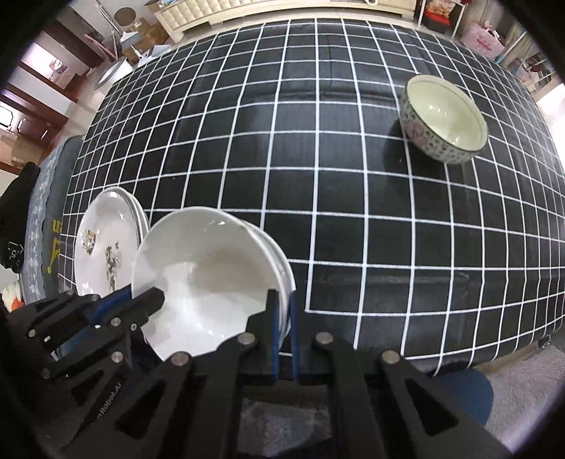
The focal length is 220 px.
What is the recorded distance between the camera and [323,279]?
0.604 ft

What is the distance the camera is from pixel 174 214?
0.388 feet

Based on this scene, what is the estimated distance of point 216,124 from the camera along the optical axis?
0.742 ft

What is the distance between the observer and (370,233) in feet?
0.597

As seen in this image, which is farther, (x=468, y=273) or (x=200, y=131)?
(x=200, y=131)

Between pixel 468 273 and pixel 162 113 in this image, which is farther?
pixel 162 113

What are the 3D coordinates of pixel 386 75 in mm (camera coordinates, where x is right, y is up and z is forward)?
(136, 217, 198)

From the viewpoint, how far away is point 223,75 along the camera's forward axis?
0.240 metres

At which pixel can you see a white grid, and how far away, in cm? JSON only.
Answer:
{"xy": [282, 159], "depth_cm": 20.5}

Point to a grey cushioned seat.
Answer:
(46, 197)

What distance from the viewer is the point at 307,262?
18.8 centimetres

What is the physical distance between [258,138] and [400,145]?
15.1cm

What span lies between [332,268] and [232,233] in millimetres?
96

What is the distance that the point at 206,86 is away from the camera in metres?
0.242

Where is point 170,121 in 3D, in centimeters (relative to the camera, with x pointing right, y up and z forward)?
(-16.2, 16.8, 24.4)

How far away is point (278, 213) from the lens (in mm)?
199

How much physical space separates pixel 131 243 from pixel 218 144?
15.4cm

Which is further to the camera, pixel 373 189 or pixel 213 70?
pixel 213 70

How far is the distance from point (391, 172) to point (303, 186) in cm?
8.9
